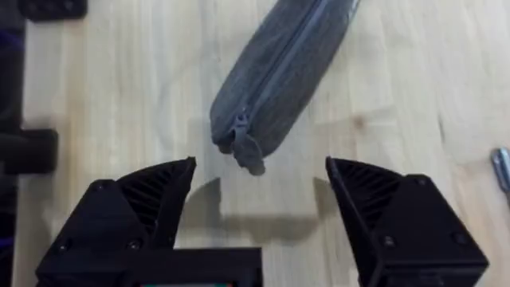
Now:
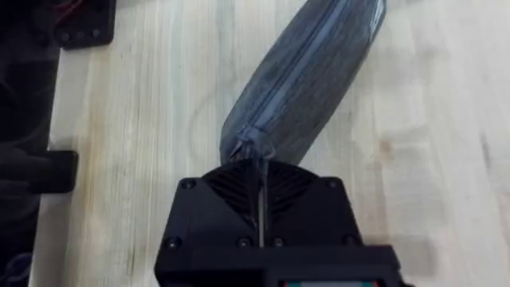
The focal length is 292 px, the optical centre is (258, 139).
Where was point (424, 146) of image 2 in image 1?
[391, 123]
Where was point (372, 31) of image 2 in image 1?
[349, 19]
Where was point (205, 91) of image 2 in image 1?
[190, 70]
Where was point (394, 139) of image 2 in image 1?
[367, 118]
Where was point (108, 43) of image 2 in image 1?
[82, 16]
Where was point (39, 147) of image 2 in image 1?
[13, 126]
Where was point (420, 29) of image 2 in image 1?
[390, 17]
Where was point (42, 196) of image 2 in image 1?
[20, 177]
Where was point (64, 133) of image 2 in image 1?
[40, 111]
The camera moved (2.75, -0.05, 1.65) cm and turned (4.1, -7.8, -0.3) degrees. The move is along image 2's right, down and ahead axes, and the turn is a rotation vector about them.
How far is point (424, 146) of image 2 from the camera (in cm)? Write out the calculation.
In image 1: (391, 123)
Lens distortion: small
Without the rotation = (391, 123) rotated by (-4.1, 7.8, 0.3) degrees = (442, 144)
Disparity in x = 442 - 424 = 18 px
Pixels from centre = 442 - 258 = 184 px
Depth = (focal length · move right - pixels from centre · move ahead) / disparity = (292 · 2.75 - 184 · 1.65) / 18 = (803 - 303.6) / 18 = 499.4 / 18 = 27.7 cm
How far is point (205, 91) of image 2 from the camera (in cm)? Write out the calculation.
In image 1: (190, 70)
Lens distortion: small
Without the rotation = (190, 70) rotated by (-4.1, 7.8, 0.3) degrees = (232, 93)
Disparity in x = 232 - 205 = 27 px
Pixels from centre = 232 - 258 = -26 px
Depth = (focal length · move right - pixels from centre · move ahead) / disparity = (292 · 2.75 - (-26) · 1.65) / 27 = (803 - (-42.9)) / 27 = 845.9 / 27 = 31.3 cm
